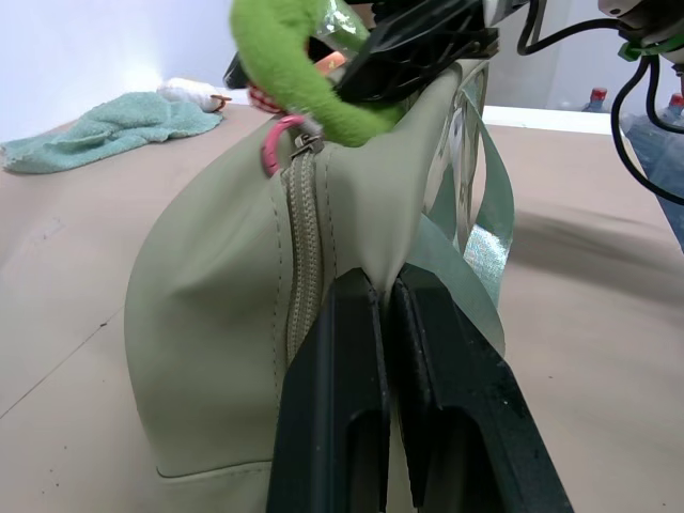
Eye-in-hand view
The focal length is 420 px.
Let me know the depth of point (x=48, y=373). Round it. 0.25 m from the camera.
From the camera, how far is point (x=262, y=344)? Round it. 0.10 m, roughly.
If I'm looking through this camera, how far away is point (x=583, y=243)? Round it. 0.35 m.
